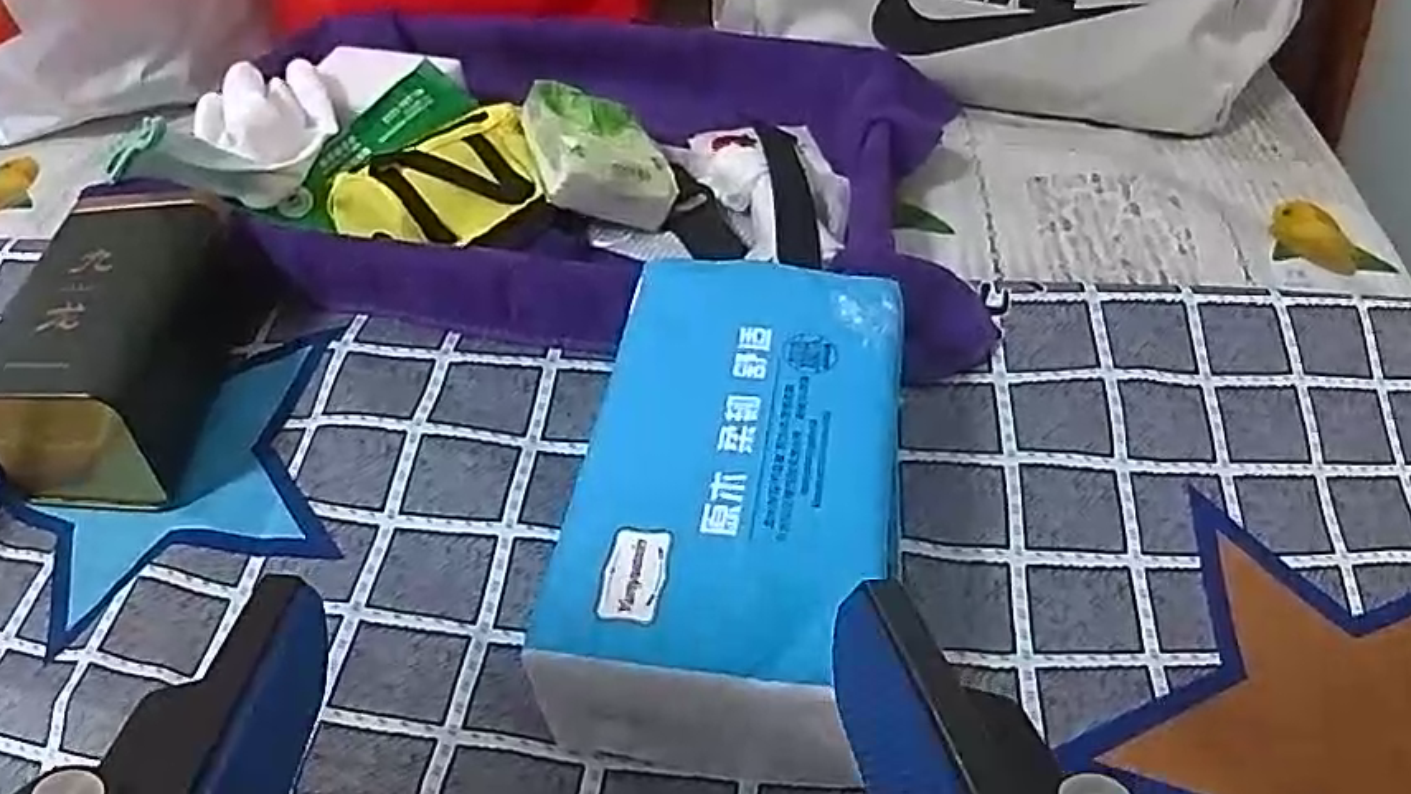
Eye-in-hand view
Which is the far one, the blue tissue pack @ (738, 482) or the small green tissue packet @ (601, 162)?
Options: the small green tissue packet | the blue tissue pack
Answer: the small green tissue packet
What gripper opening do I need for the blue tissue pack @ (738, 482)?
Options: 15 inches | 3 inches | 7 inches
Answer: 3 inches
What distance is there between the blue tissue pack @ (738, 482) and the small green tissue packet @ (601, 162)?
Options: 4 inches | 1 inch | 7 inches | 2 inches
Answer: 7 inches
